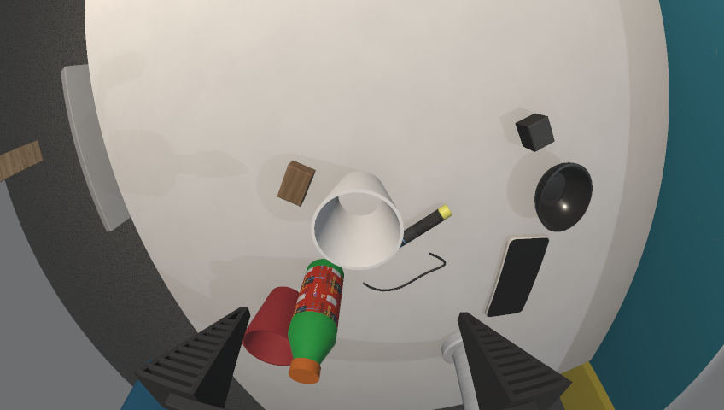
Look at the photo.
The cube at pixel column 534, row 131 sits 9.9in from the camera.
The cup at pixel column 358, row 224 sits 12.3in from the camera.
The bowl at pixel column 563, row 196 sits 12.2in from the camera.
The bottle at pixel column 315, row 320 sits 10.2in from the camera.
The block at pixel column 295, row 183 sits 11.6in from the camera.
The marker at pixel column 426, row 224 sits 12.6in from the camera.
